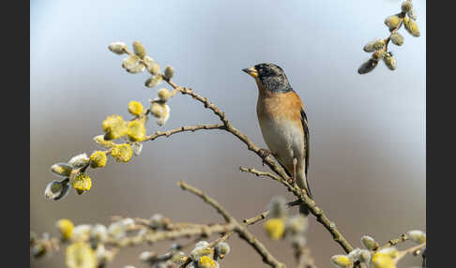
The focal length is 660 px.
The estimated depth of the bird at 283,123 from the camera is 0.578 m.
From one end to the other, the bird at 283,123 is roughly 0.140 m.
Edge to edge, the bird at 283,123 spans 0.043 m.
